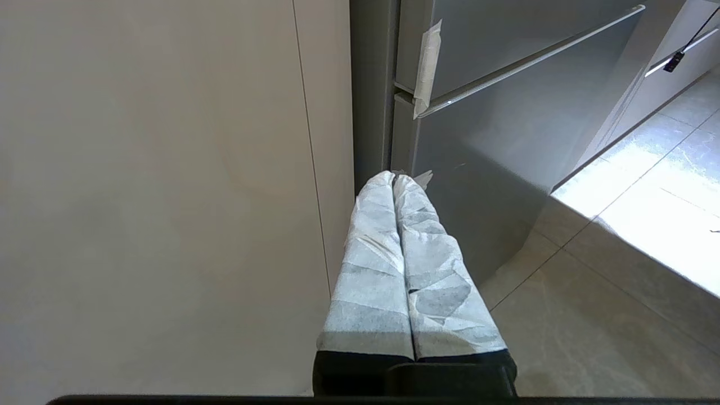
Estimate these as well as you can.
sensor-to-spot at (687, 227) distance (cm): 134
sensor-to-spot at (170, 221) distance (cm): 40
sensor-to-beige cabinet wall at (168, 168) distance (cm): 36
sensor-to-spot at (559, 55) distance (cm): 58
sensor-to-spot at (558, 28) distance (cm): 54
